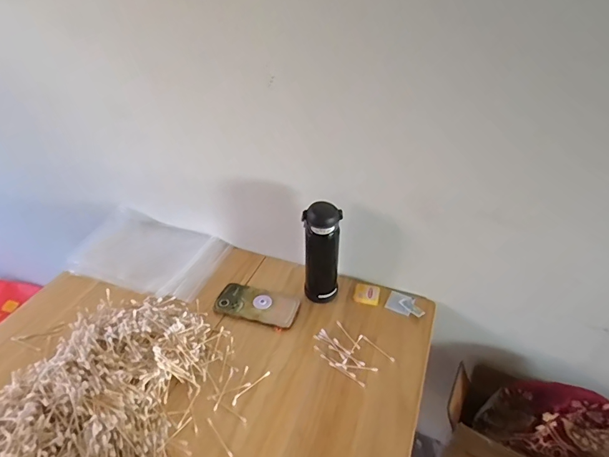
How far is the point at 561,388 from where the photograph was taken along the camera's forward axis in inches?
29.62

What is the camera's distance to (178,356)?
0.677 m

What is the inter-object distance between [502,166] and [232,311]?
20.83 inches

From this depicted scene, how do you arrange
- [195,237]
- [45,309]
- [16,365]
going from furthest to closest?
[195,237], [45,309], [16,365]

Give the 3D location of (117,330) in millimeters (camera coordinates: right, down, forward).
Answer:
(-309, 169, 675)

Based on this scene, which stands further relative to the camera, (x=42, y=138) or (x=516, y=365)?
(x=42, y=138)

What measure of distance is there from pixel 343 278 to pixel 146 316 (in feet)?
1.272

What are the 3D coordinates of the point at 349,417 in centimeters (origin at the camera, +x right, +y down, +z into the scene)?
(6.9, 29.3, 63.1)

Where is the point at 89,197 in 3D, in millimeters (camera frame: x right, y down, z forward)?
(-560, -80, 1062)

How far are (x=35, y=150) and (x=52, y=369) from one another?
2.273 feet

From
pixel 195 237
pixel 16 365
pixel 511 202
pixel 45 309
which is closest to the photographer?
pixel 511 202

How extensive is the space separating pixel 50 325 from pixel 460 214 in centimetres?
76.0

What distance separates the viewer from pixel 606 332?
716 millimetres

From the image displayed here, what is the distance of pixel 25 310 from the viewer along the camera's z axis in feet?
2.615

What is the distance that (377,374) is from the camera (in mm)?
689

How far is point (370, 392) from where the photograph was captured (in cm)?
66.5

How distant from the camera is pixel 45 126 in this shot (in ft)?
3.253

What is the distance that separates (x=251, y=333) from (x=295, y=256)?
0.226 meters

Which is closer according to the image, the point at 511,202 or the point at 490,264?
the point at 511,202

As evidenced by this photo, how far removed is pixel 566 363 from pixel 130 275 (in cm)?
89.3

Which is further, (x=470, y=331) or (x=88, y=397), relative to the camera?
(x=470, y=331)

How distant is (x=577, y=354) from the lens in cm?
77.8

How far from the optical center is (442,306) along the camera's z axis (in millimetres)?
814
